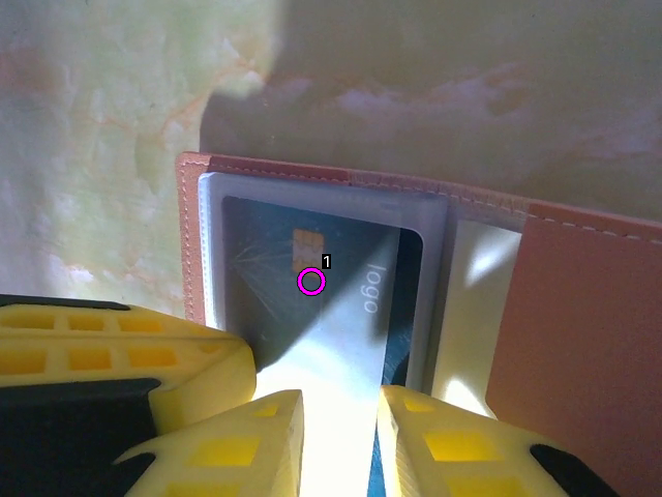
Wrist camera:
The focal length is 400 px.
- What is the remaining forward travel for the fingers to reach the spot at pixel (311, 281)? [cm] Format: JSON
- {"estimate_cm": 1.4}
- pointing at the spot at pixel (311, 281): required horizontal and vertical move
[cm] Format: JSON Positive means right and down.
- {"right_cm": -0.7, "down_cm": -2.6}
